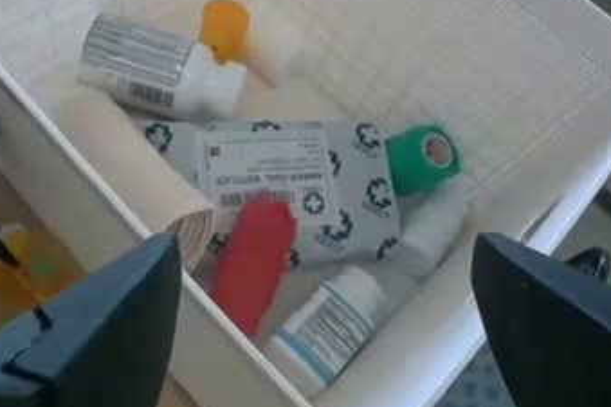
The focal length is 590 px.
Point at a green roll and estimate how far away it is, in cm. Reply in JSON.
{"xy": [420, 150], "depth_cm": 44.2}
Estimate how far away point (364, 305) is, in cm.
41.3
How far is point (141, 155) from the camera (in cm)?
38.0
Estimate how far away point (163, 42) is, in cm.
43.2
